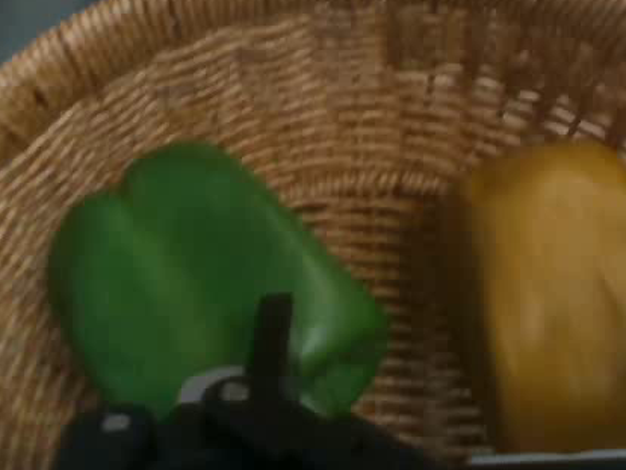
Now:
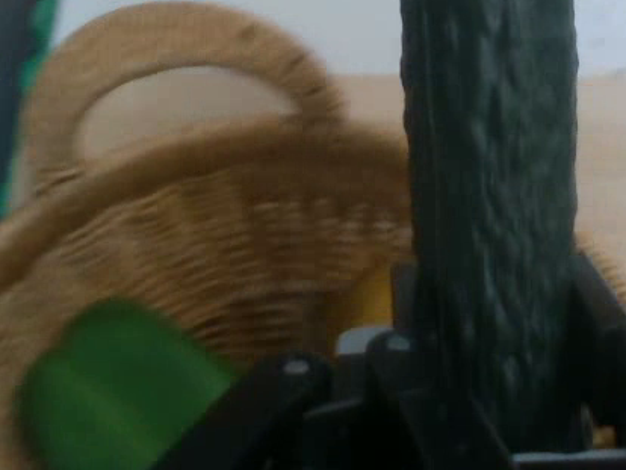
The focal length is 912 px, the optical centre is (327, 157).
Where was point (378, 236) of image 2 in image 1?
[551, 139]
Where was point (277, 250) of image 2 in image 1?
[413, 135]
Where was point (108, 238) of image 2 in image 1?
[208, 70]
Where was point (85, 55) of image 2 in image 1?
out of view
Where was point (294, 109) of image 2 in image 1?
out of view
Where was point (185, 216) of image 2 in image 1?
[308, 65]
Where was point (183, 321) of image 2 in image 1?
[279, 201]
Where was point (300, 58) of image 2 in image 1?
out of view
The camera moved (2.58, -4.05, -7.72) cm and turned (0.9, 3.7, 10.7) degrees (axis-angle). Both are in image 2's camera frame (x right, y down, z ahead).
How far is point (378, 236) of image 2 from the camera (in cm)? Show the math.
Same point in image 1: (551, 139)
Lens distortion: small
Corrected for the turn = (551, 139) rotated by (-0.9, -3.7, -10.7) degrees = (484, 118)
Shift in y = 118 − 236 = -118 px
Pixels from centre = 118 − 157 = -39 px
Depth = (focal length × move down − pixels from centre × move ahead) ÷ shift = (912 × (-4.05) − (-39) × (-7.72)) ÷ (-118) = (-3693.6 − 301.08) ÷ (-118) = -3994.68 ÷ (-118) = 33.9 cm
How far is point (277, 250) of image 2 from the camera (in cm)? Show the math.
Same point in image 1: (413, 135)
Lens distortion: small
Corrected for the turn = (413, 135) rotated by (-0.9, -3.7, -10.7) degrees = (350, 139)
Shift in y = 139 − 250 = -111 px
Pixels from centre = 139 − 157 = -18 px
Depth = (focal length × move down − pixels from centre × move ahead) ÷ shift = (912 × (-4.05) − (-18) × (-7.72)) ÷ (-111) = (-3693.6 − 138.96) ÷ (-111) = -3832.56 ÷ (-111) = 34.5 cm
